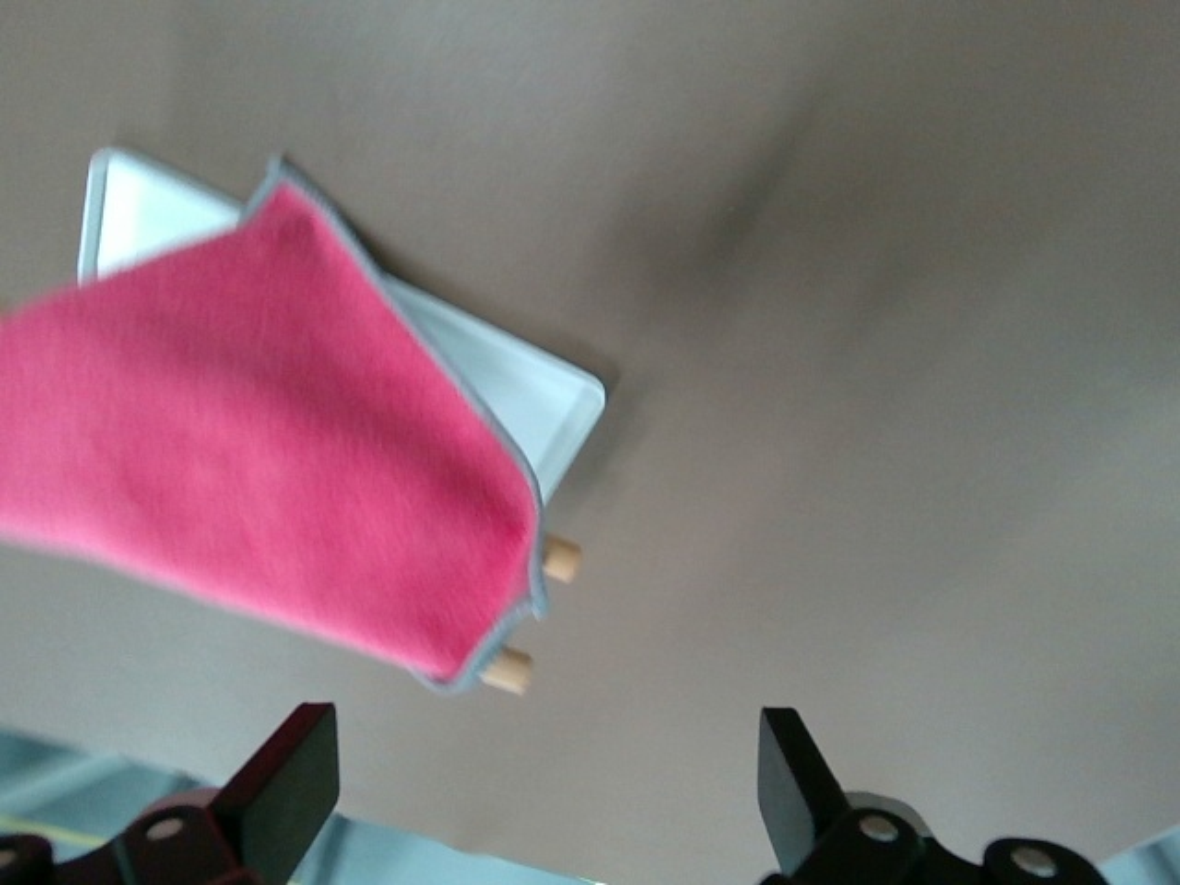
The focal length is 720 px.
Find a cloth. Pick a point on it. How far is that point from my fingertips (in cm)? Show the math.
Where the fingertips would meet: pixel (551, 720), depth ~ 16.4 cm
Cloth: pixel (231, 428), depth ~ 24.5 cm
Ahead = object depth - fingertip depth = 24.5 - 16.4 = 8.1 cm
Right of the fingertips ~ -11.5 cm
Down from the fingertips ~ -7.0 cm
Straight-line distance = sqrt(ahead**2 + right**2 + down**2) = sqrt(8.1**2 + (-11.5)**2 + (-7.0)**2) = 15.7 cm
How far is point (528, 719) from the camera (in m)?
0.507
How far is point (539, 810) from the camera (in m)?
0.572
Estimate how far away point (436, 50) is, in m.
0.275
